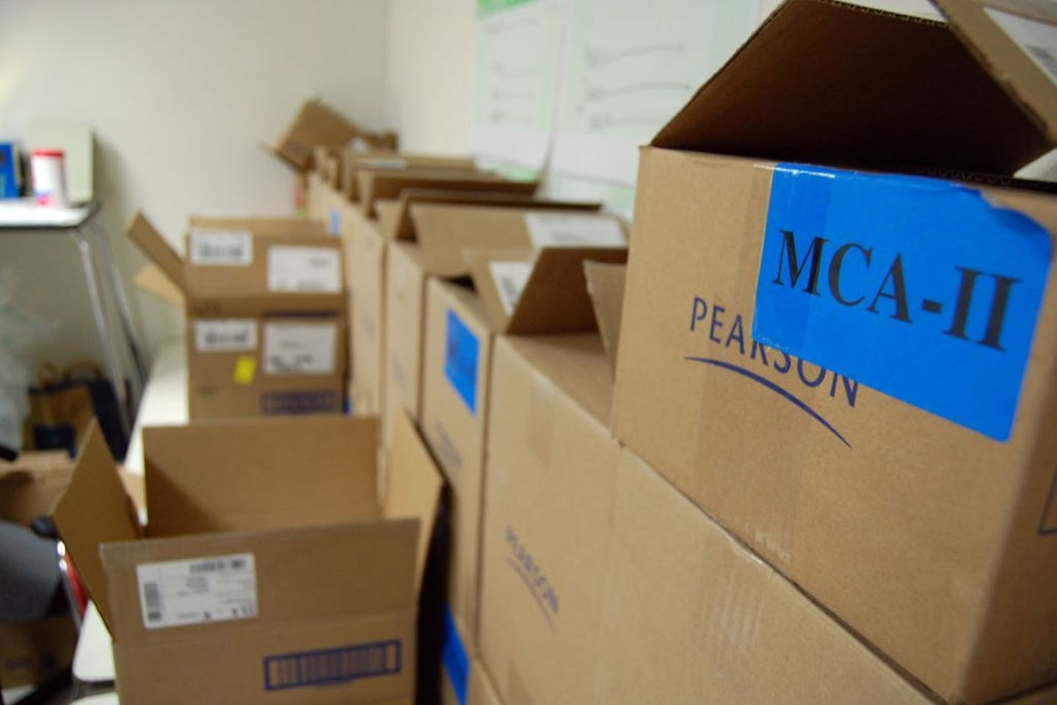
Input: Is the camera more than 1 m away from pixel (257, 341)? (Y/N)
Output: Y
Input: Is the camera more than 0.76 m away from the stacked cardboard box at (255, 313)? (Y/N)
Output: Y
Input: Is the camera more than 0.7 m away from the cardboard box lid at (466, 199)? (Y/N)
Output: Y
